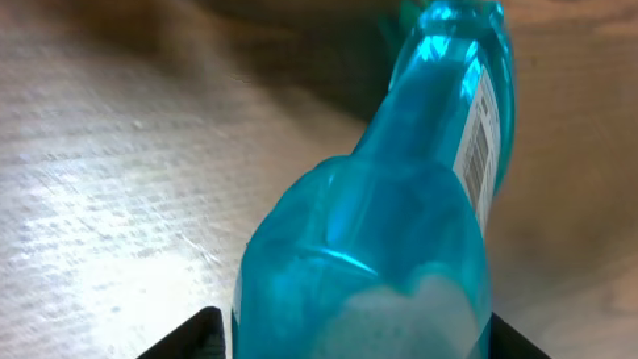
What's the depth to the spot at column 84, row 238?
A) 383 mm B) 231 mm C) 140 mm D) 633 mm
C
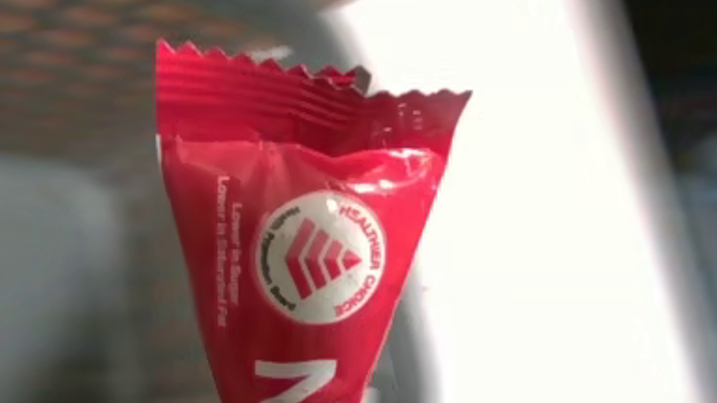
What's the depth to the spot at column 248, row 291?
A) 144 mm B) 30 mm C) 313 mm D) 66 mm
D
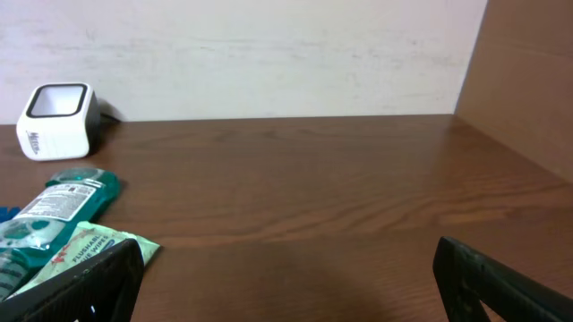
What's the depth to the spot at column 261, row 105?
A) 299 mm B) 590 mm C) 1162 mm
B
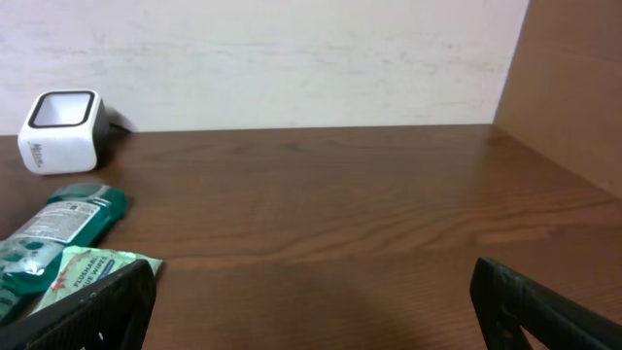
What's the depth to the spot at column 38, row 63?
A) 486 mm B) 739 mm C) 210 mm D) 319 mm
A
